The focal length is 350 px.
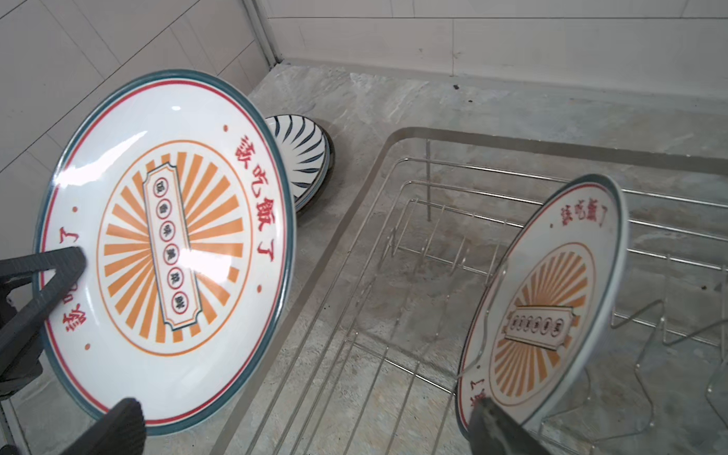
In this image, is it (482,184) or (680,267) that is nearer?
(680,267)

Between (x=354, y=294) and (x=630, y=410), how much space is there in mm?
237

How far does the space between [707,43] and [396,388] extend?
0.46 metres

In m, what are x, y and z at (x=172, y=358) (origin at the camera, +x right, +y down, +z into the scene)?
(-0.105, 0.067, 0.180)

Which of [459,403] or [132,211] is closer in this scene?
[132,211]

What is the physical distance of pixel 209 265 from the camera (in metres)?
0.18

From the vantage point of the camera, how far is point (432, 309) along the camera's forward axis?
1.246ft

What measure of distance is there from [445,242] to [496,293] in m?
0.10

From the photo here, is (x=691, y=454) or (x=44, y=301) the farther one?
(x=691, y=454)

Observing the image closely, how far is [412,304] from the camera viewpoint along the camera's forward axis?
38.6 cm

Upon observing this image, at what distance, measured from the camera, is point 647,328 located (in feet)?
1.12

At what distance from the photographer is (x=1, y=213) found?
1.456 feet

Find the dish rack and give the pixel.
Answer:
(411, 138)

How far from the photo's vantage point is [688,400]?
311mm

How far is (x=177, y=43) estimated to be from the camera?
0.58 meters

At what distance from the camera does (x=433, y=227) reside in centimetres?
43.2

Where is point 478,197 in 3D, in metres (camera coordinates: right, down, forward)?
(0.129, -0.033, 0.442)

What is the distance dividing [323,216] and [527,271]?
259 mm

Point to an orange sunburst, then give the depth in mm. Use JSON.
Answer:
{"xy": [216, 233], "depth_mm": 178}
